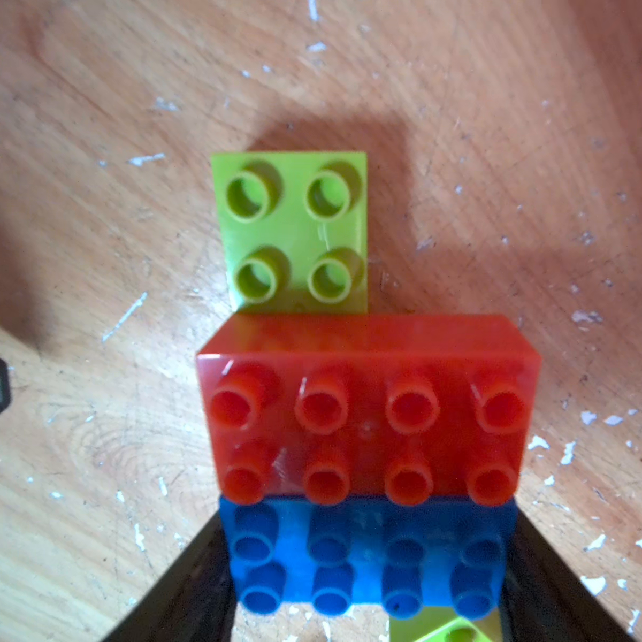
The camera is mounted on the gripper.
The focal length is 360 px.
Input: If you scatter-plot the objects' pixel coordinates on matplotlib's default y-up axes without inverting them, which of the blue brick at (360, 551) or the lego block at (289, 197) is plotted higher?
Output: the blue brick
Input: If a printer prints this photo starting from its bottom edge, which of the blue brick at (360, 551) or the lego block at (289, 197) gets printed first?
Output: the blue brick
